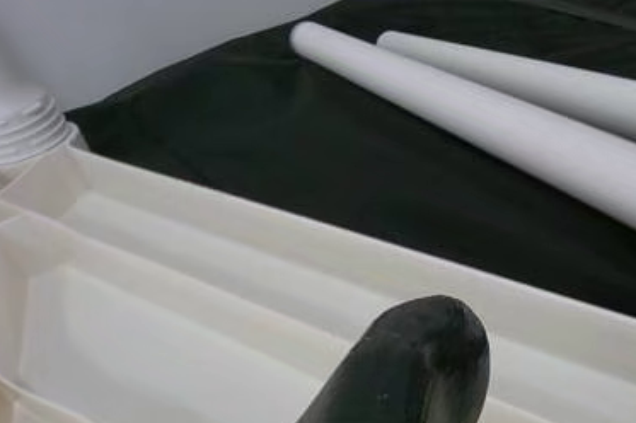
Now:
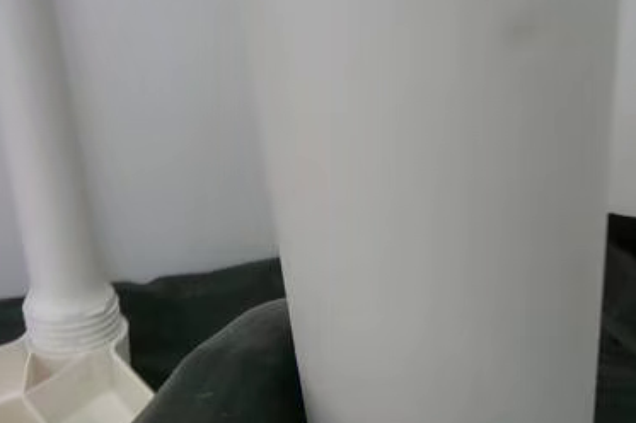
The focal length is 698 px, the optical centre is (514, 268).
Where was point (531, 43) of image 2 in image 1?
out of view
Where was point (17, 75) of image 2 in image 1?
out of view
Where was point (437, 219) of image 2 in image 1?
out of view
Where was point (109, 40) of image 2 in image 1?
out of view
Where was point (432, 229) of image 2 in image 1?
out of view
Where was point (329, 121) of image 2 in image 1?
out of view
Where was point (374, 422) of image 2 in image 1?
out of view
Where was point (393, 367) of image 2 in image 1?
out of view
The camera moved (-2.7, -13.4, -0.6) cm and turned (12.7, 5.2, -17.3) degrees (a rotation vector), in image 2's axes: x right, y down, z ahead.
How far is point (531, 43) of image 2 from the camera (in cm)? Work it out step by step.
Same point in image 1: out of view, so can't triangulate
Depth by eye ~ 5.8 cm
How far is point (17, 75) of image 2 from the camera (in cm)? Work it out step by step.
Same point in image 1: out of view, so can't triangulate
Depth by eye ~ 31.5 cm
